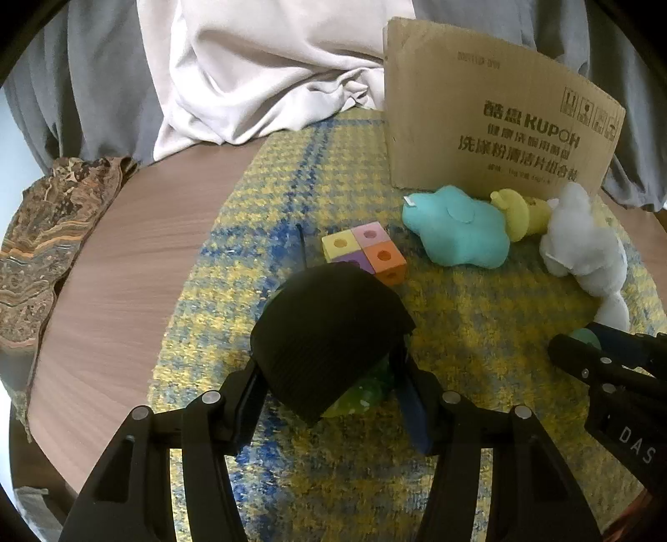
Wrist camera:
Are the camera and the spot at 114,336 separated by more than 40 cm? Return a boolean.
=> false
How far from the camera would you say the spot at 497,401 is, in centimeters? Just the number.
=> 10.5
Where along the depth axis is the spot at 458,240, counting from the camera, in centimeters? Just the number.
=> 14.7
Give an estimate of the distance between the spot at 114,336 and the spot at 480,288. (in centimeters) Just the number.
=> 28.3
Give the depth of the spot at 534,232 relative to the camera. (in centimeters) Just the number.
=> 15.5
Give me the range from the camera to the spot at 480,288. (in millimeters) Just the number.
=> 147
